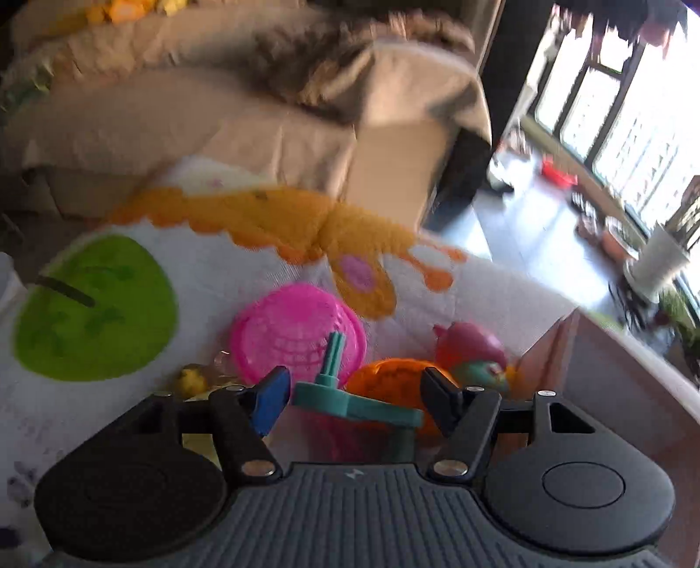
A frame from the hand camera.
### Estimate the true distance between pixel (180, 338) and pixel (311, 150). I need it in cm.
62.2 cm

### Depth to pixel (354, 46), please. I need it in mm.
548 mm

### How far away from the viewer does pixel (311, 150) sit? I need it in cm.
68.8 cm

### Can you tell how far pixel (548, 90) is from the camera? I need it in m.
2.596 m

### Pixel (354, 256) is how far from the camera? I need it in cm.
25.0 cm

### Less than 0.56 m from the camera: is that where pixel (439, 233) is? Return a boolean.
false

